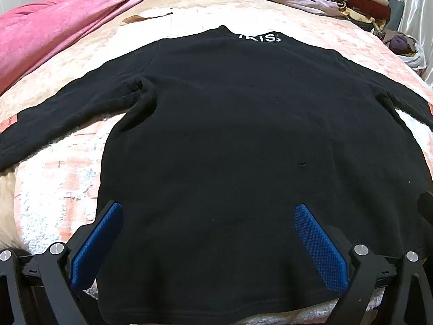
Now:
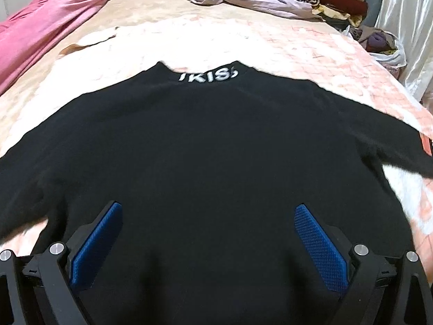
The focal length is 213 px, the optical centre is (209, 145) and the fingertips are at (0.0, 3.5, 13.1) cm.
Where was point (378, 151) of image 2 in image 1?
[389, 94]
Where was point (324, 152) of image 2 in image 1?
[347, 88]
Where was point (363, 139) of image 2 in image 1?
[377, 86]
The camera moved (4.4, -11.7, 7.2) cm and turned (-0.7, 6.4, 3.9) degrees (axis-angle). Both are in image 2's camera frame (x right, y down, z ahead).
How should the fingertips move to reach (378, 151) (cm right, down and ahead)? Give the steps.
Match in image 1: (389, 94)
Lens distortion: too large to triangulate
Estimated depth ≈ 21.9 cm
Right of the camera ≈ 22.8 cm
Down from the camera ≈ 0.8 cm
Offset = (right, down, depth) - fingertips = (22.8, 0.8, 21.9) - (0.0, 3.5, 13.1) = (22.8, -2.7, 8.8) cm
Would the fingertips close on that exact spot? no
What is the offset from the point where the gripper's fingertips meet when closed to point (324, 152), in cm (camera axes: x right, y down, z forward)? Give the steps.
Match in image 1: (347, 88)
Lens distortion: too large to triangulate
Estimated depth ≈ 23.3 cm
Right of the camera ≈ 14.1 cm
Down from the camera ≈ 0.9 cm
Offset = (right, down, depth) - fingertips = (14.1, 0.9, 23.3) - (0.0, 3.5, 13.1) = (14.1, -2.6, 10.2) cm
Would the fingertips close on that exact spot? no
